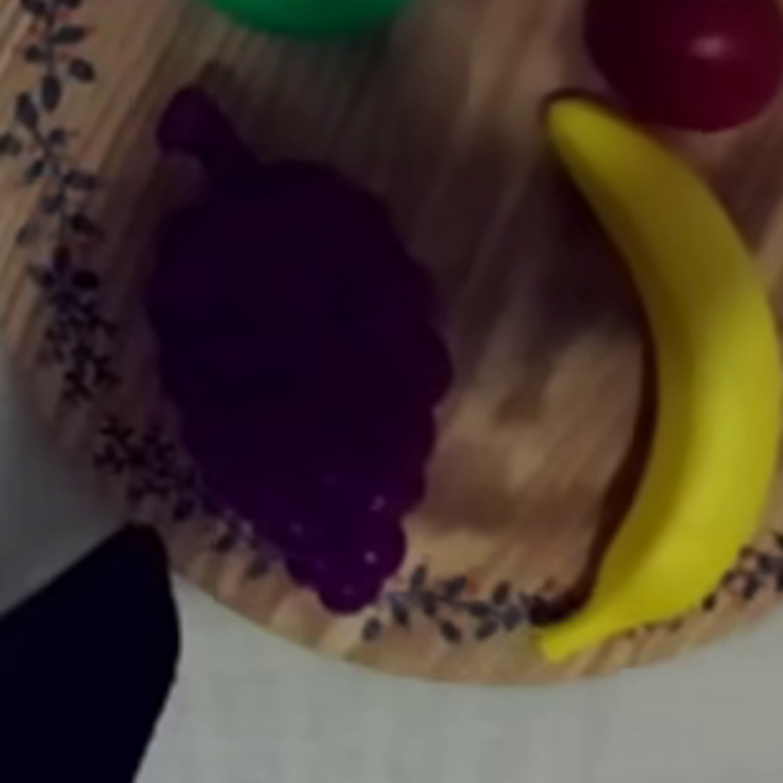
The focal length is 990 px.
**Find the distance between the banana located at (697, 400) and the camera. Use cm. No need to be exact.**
24 centimeters

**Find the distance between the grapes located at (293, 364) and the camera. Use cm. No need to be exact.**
21 centimeters

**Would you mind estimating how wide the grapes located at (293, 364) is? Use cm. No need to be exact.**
6 centimeters

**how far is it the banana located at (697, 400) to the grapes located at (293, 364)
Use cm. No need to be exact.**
10 centimeters

